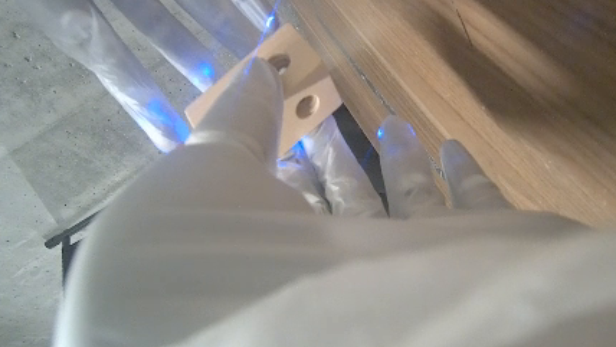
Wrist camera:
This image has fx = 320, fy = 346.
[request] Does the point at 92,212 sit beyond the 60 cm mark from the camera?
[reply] yes
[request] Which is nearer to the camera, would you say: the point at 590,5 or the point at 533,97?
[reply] point at 590,5
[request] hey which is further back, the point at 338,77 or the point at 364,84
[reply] point at 338,77
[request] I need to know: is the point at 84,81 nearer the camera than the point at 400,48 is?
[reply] no
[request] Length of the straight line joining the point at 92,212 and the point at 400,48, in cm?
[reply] 99.5
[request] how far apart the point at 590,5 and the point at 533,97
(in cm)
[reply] 5.2
